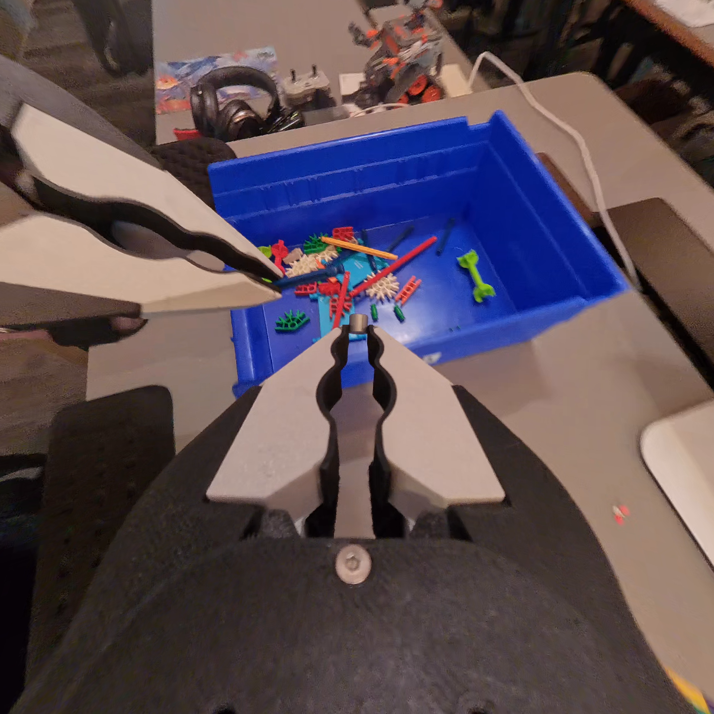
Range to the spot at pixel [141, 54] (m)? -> Looks like 1.440 metres.
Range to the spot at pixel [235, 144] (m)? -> Looks like 0.431 metres.
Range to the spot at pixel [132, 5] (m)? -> Looks like 1.443 metres.
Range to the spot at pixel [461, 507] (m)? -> Looks like 0.062 metres.
